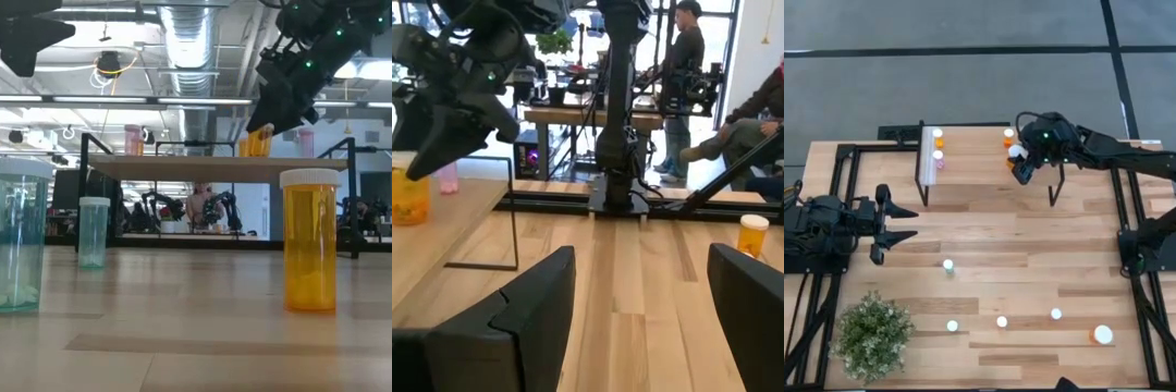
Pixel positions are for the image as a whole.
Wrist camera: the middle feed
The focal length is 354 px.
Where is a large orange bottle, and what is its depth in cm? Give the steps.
Location: (405, 193)
Edges: (402, 152), (410, 224)
Span in pixels = sqrt((410 - 402)^2 + (224 - 152)^2) = 72 px
Real span: about 7.5 cm
Distance = focal length * real span / span in pixels = 354 * 7.5 / 72 = 36.9 cm
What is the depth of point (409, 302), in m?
0.269
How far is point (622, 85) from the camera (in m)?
0.654
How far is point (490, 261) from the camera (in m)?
0.574
